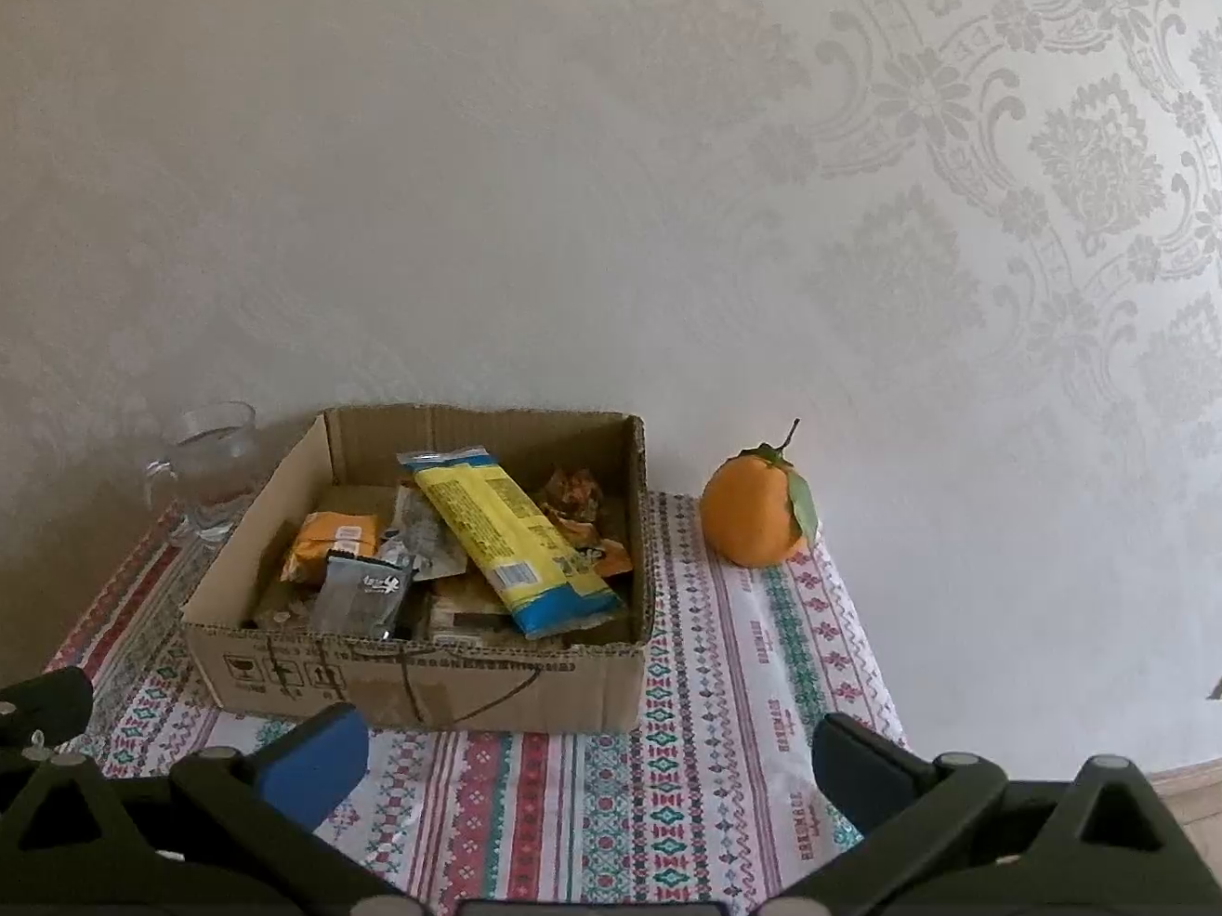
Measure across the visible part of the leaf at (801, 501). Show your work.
Real span ≈ 5.2 cm
Edges: (795, 471), (810, 543)
Apparent span = √((810 − 795)² + (543 − 471)²) = 74 px
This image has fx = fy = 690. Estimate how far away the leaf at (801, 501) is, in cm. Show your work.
Depth = focal length × real span ÷ apparent span = 690 × 5.2 ÷ 74 = 48.5 cm
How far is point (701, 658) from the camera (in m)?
0.425
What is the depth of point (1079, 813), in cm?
6.5
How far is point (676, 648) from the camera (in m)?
0.433
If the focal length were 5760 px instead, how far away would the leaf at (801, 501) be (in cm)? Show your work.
Depth = focal length × real span ÷ apparent span = 5760 × 5.2 ÷ 74 = 404.8 cm
